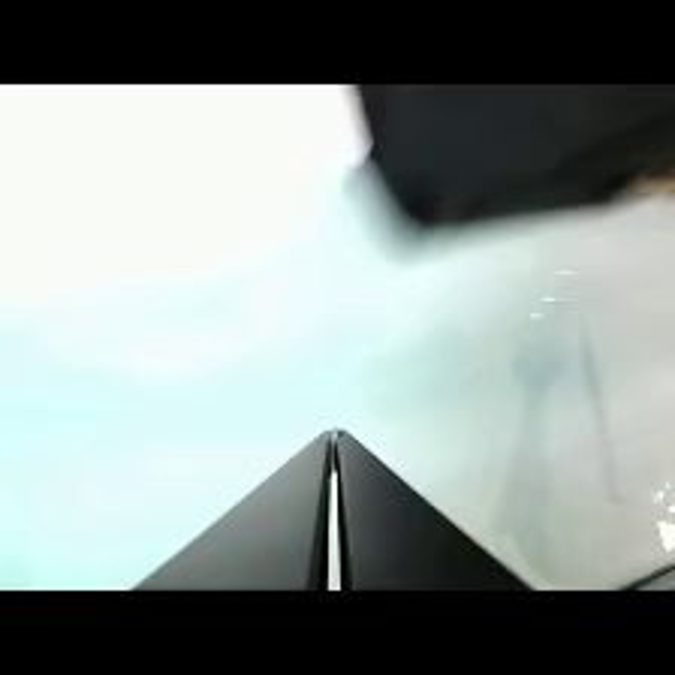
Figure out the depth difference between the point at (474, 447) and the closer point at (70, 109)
Just about 8.9 centimeters.
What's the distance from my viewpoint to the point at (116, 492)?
Roughly 37.3 centimeters from the viewpoint.
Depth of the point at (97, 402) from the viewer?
The camera is 36.9 centimeters from the point at (97, 402).
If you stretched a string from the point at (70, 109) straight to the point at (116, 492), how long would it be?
That's roughly 19.7 centimeters.
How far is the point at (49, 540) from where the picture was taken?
The depth is 36.2 centimeters.
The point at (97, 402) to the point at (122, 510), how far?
Around 5.8 centimeters.
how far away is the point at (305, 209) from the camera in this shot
It's about 41.2 centimeters away.
